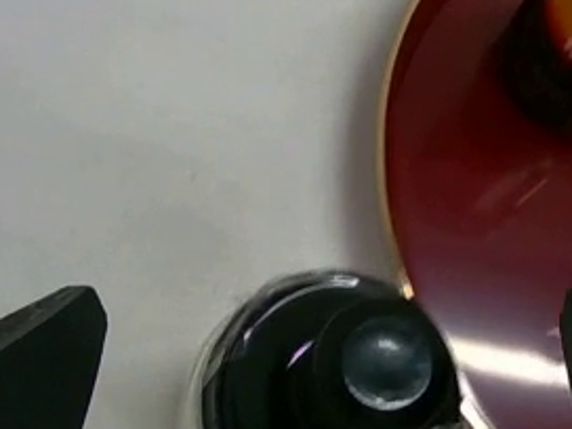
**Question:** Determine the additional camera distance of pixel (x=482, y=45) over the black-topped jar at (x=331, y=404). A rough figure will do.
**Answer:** 19 centimetres

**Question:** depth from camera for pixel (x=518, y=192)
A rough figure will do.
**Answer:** 31 centimetres

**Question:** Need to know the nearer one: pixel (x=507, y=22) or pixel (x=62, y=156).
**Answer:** Pixel (x=62, y=156)

